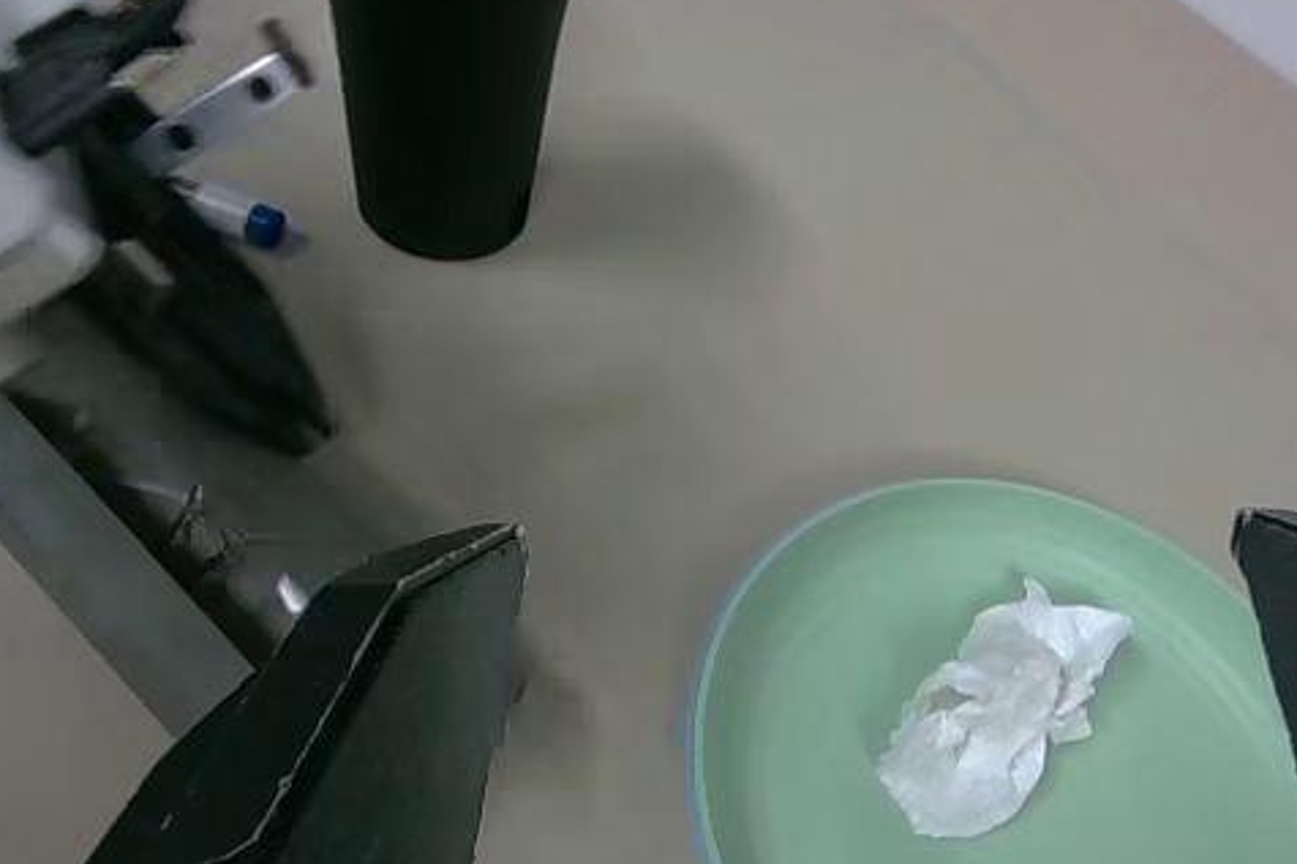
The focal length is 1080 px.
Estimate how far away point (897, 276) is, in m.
0.42
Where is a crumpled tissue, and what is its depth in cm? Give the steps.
Position in the image: (1004, 710)
Edges: (945, 662), (1048, 748)
Size in pixels = √((1048 − 945)² + (748 − 662)²) = 134 px
True size ≈ 3.5 cm
Depth = focal length × true size ÷ size in pixels = 1080 × 3.5 ÷ 134 = 28.2 cm
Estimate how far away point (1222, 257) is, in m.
0.48
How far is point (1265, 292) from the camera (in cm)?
47.6
